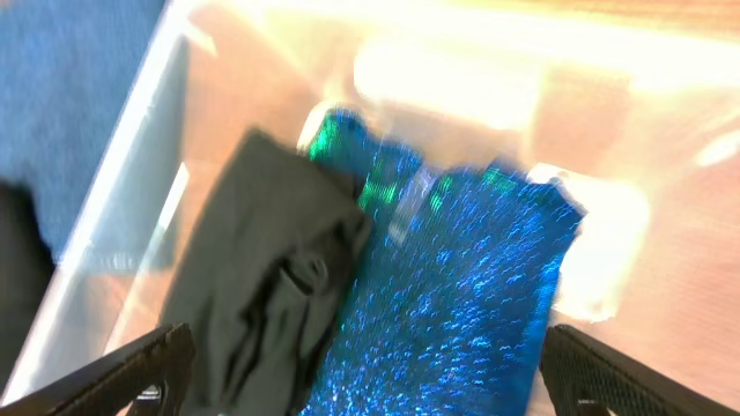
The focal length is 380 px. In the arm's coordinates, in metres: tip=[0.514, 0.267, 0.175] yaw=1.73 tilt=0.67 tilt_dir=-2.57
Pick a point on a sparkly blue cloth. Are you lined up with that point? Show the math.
Sparkly blue cloth: at (433, 354)
Going straight down, the gripper lands at: (429, 308)
Error right in the image ≈ 0.001 m
Error up in the image ≈ -0.024 m
Image right, in the arm's axes = (cos(yaw), sin(yaw)) = (cos(1.73), sin(1.73)) = (-0.159, 0.987)
Image up, in the arm's axes = (-sin(yaw), cos(yaw)) = (-0.987, -0.159)
Move = error right · image right + error up · image up = 0.001 · (-0.159, 0.987) + (-0.024) · (-0.987, -0.159) = (0.024, 0.005) m
Target = tip + move = (0.514, 0.267) + (0.024, 0.005) = (0.538, 0.272) m
Length of the move = √(0.024² + 0.005²) = 0.025 m
Lined up (within 0.02 m)? 0.025 ≥ 0.02, so no
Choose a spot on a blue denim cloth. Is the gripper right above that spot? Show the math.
Blue denim cloth: at (73, 41)
Going straight down, the gripper lands at: (429, 308)
Error right in the image ≈ -0.328 m
Error up in the image ≈ 0.228 m
Image right, in the arm's axes = (cos(yaw), sin(yaw)) = (cos(1.73), sin(1.73)) = (-0.159, 0.987)
Image up, in the arm's axes = (-sin(yaw), cos(yaw)) = (-0.987, -0.159)
Move = error right · image right + error up · image up = -0.328 · (-0.159, 0.987) + 0.228 · (-0.987, -0.159) = (-0.173, -0.360) m
Target = tip + move = (0.514, 0.267) + (-0.173, -0.360) = (0.341, -0.093) m
Length of the move = √((-0.173)² + (-0.360)²) = 0.399 m
Lined up (within 0.02 m)? 0.399 ≥ 0.02, so no
